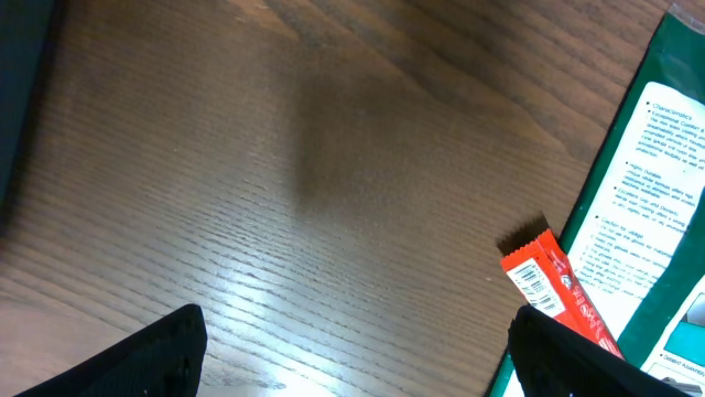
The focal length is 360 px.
Is point x=33, y=125 more than 30 cm from where the picture was taken?
nope

Roughly how far is point x=273, y=352 from point x=394, y=213 in the actual scene? Round it.
10 cm

depth from camera for point x=256, y=249
Round it.
20 cm

Point x=47, y=275: more than 39 cm from the lens or not?
nope

What depth does the camera see point x=358, y=381 at? Round it.
21 cm

Estimate depth: point x=273, y=352. Round it.
20 cm

How much is the distance from point x=358, y=381 to point x=256, y=249? Round it.
10 cm

